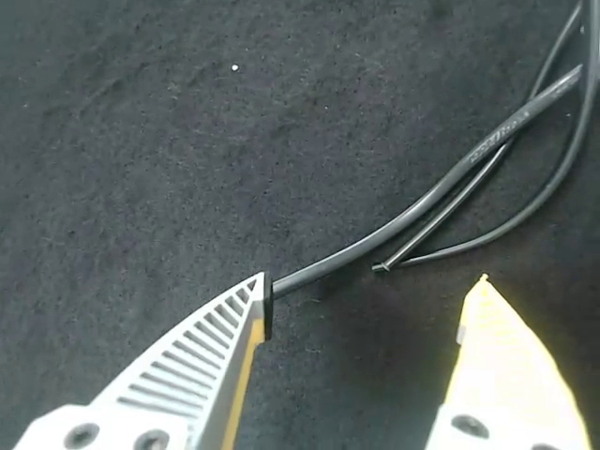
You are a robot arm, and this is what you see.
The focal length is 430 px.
Depth to the point at (47, 23), please. Answer: about 16.9 centimeters
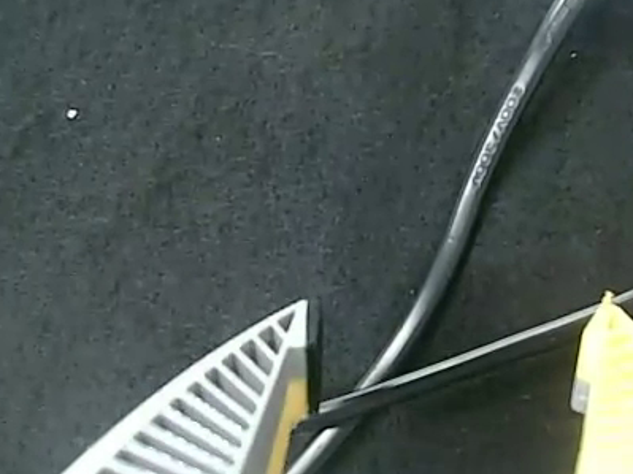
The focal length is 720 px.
Depth to the point at (121, 390), please. Answer: about 15.7 centimeters
